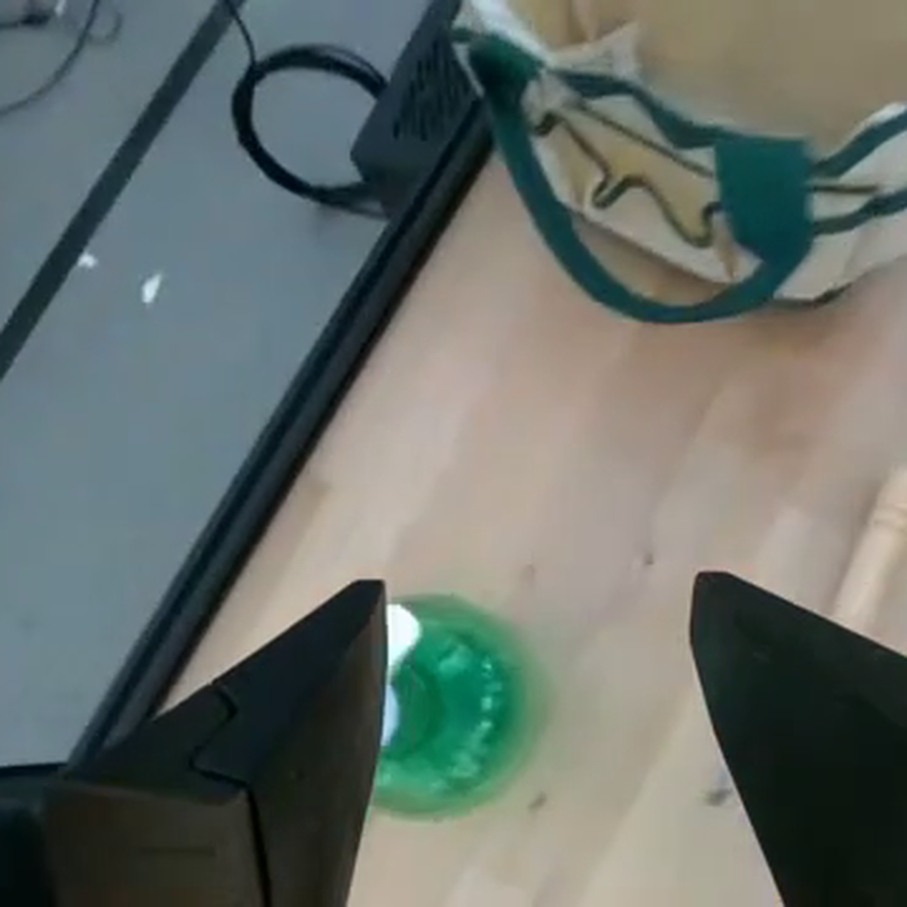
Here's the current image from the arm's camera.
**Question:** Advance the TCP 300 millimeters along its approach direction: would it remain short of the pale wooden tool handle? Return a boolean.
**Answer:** False

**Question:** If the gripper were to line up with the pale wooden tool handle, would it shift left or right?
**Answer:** Looks like right.

